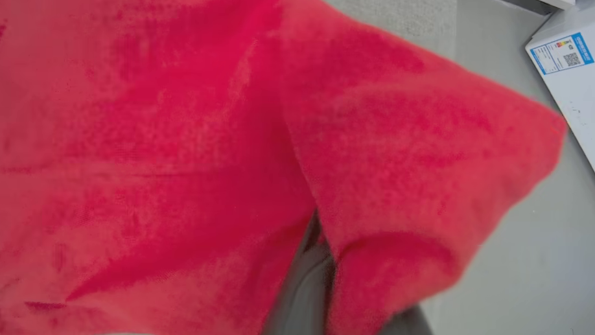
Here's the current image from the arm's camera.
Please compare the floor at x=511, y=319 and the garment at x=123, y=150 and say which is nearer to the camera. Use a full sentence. Weighing the floor at x=511, y=319 against the garment at x=123, y=150 for camera distance, the nearer is the garment.
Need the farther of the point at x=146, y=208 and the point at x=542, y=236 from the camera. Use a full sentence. Seen from the camera, of the point at x=146, y=208 and the point at x=542, y=236 the further one is the point at x=542, y=236.
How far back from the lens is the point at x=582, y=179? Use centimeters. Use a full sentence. The image puts the point at x=582, y=179 at a depth of 72.9 centimeters.
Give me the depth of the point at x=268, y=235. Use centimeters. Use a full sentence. By my estimate, the point at x=268, y=235 is 15.1 centimeters from the camera.
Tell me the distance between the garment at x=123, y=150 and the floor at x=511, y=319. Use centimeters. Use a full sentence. The direct distance between the garment at x=123, y=150 and the floor at x=511, y=319 works out to 85.2 centimeters.
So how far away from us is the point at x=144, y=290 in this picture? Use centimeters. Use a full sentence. In this image, the depth of the point at x=144, y=290 is roughly 14.9 centimeters.
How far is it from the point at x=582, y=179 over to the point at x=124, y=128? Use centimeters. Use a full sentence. Going straight from the point at x=582, y=179 to the point at x=124, y=128 covers 100.7 centimeters.
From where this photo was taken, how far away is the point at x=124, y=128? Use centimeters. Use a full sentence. The distance between the lens and the point at x=124, y=128 is 15.3 centimeters.
